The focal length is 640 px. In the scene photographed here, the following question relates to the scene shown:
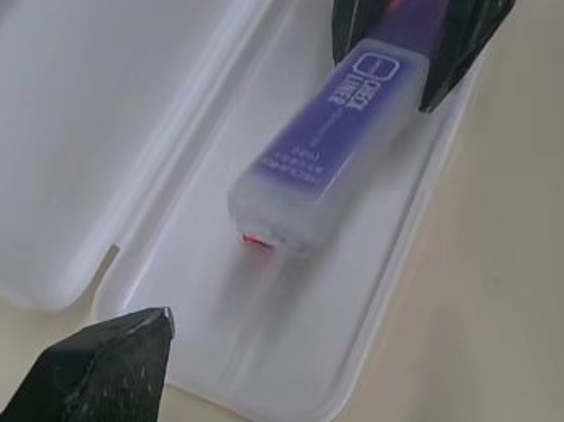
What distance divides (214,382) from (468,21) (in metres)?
0.139

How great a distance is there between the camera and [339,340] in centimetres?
20.5

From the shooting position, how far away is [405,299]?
8.30 inches

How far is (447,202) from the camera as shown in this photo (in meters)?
0.226

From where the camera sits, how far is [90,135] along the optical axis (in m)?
0.201

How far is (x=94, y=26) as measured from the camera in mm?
193

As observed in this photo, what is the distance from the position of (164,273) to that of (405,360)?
0.285 feet

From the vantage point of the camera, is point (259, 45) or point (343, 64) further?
point (259, 45)

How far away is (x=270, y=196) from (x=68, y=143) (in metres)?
0.061

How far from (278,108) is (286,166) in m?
0.060

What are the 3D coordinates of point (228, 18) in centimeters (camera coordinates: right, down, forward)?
(-2.0, -7.6, 26.0)

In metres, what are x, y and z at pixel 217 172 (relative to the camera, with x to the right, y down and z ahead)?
(-0.023, -0.014, 0.238)

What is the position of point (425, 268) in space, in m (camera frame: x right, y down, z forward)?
(0.049, 0.020, 0.215)

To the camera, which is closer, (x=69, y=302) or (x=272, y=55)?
(x=69, y=302)

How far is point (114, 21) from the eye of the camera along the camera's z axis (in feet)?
0.657

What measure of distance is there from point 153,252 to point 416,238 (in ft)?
0.302

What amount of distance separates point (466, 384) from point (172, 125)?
0.139 metres

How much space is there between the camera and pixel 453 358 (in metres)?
0.201

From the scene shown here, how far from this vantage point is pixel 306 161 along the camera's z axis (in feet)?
0.636

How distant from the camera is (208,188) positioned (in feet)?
0.770

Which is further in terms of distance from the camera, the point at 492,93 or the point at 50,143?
the point at 492,93
